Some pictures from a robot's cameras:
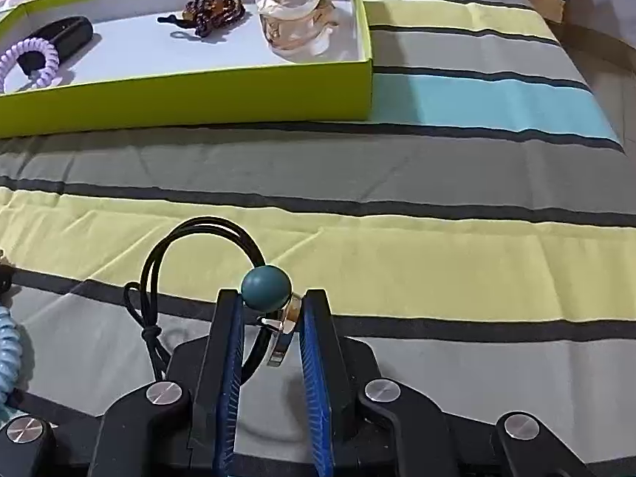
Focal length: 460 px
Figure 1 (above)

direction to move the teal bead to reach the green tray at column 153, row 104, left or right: left
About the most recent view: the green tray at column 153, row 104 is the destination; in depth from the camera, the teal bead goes farther
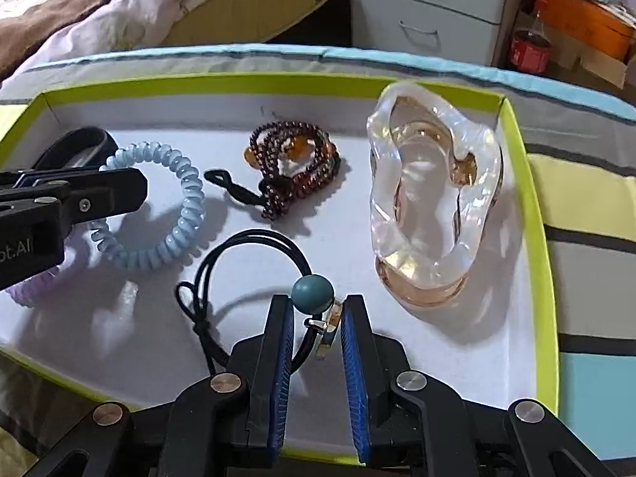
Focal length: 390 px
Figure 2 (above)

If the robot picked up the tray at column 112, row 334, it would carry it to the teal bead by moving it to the right in the frame.
